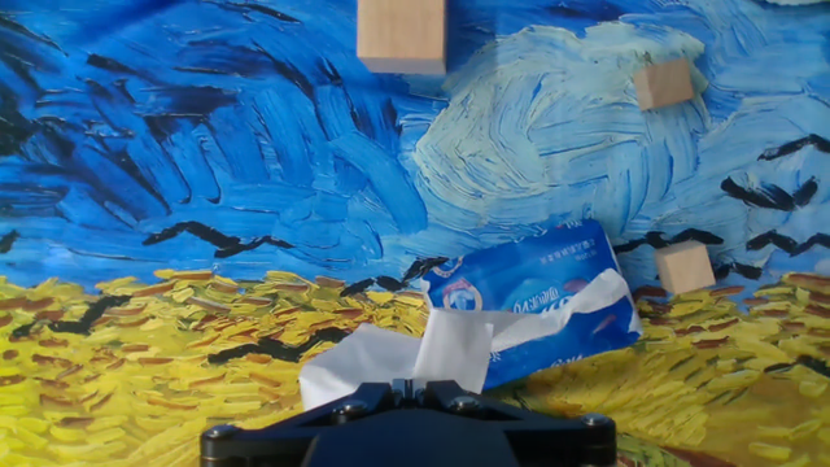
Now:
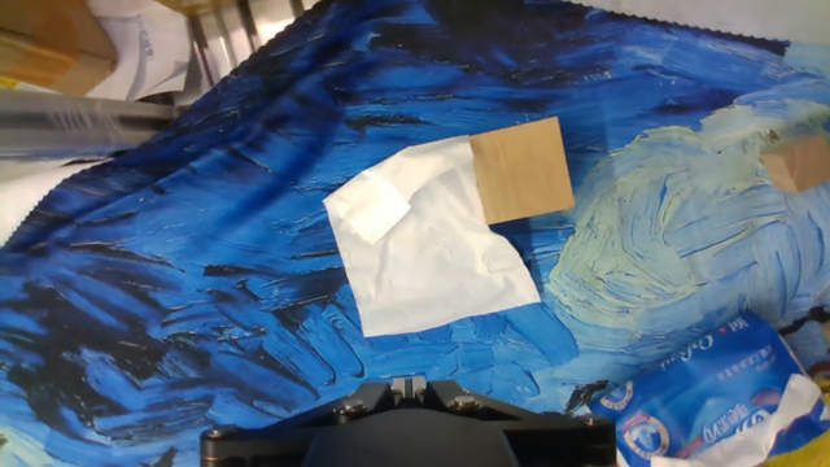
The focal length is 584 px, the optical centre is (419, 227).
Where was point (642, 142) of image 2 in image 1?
[528, 35]
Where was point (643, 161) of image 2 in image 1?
[526, 54]
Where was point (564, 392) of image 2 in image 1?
[405, 261]
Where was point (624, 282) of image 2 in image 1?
[483, 167]
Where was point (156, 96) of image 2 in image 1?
out of view
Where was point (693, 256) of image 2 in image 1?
[551, 156]
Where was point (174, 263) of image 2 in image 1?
[60, 46]
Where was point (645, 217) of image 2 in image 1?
[516, 108]
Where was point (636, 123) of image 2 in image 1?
[526, 16]
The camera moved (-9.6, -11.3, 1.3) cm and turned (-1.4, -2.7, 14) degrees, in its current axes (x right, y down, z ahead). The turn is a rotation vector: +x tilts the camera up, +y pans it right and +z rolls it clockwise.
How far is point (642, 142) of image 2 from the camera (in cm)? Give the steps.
Match in image 1: (528, 35)
Lens distortion: small
With the camera's turn undone = (528, 35) rotated by (1.4, 2.7, -14) degrees = (505, -7)
Parallax in y = -7 - 142 = -149 px
Pixels from centre = -7 - 227 = -234 px
Depth = (focal length * move down - pixels from centre * move ahead) / parallax = (584 * (-11.3) - (-234) * 1.3) / (-149) = (-6599.2 - (-304.2)) / (-149) = -6295 / (-149) = 42.2 cm
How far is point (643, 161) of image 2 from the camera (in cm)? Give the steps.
Match in image 1: (526, 54)
Lens distortion: small
With the camera's turn undone = (526, 54) rotated by (1.4, 2.7, -14) degrees = (508, 12)
Parallax in y = 12 - 161 = -149 px
Pixels from centre = 12 - 227 = -215 px
Depth = (focal length * move down - pixels from centre * move ahead) / parallax = (584 * (-11.3) - (-215) * 1.3) / (-149) = (-6599.2 - (-279.5)) / (-149) = -6319.7 / (-149) = 42.4 cm
